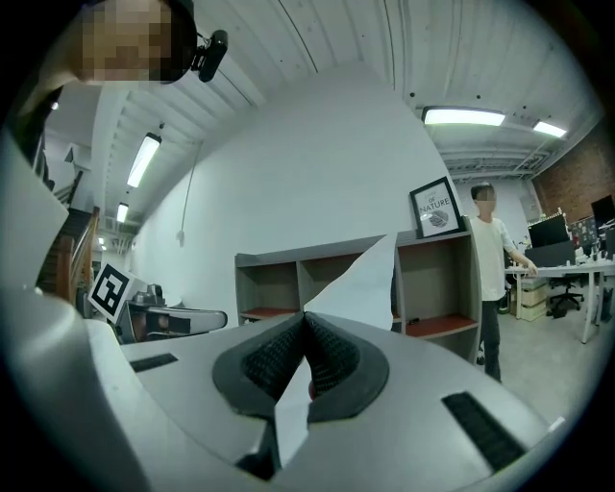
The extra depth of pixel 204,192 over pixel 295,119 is 27 centimeters.
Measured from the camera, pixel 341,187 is 61 centimeters away.
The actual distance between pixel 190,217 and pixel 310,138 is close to 121 centimeters.
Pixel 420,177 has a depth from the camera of 48 centimeters.
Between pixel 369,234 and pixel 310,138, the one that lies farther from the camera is pixel 310,138.
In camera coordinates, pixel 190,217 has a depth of 111 centimeters.
